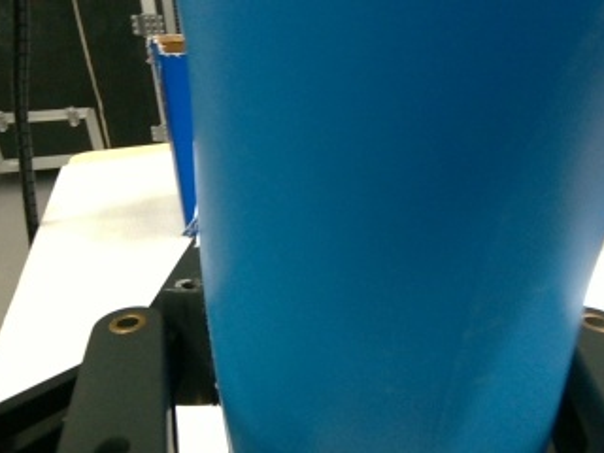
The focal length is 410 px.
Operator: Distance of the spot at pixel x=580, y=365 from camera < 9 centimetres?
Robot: Yes
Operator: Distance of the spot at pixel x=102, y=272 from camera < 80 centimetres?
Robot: Yes
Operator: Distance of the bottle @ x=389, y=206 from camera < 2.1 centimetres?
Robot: No
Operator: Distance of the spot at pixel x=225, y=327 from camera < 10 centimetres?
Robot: Yes
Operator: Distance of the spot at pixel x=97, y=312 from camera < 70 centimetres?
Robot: Yes
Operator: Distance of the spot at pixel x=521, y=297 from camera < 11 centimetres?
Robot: Yes
